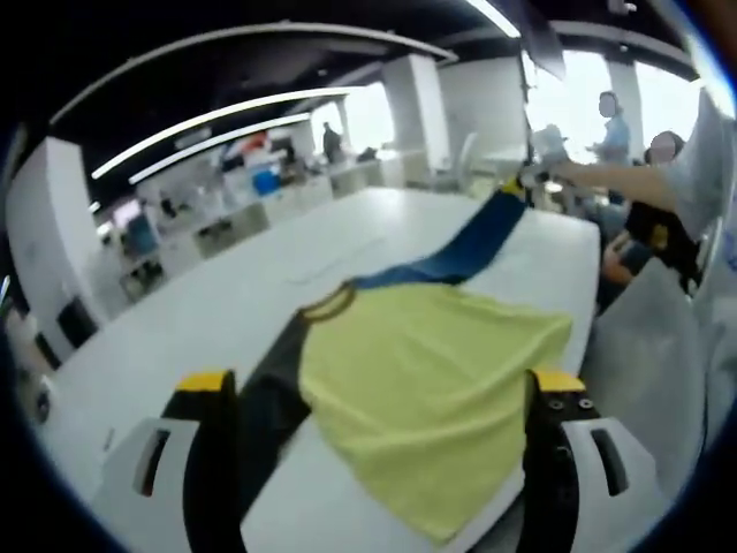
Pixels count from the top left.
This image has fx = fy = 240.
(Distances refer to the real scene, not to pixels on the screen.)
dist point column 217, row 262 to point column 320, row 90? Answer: 5.40 meters.
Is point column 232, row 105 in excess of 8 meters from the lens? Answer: No.
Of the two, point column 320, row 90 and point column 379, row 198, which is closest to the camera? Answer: Point column 379, row 198.
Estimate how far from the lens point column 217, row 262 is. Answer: 0.83 meters.
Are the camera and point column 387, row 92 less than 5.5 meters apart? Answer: Yes.
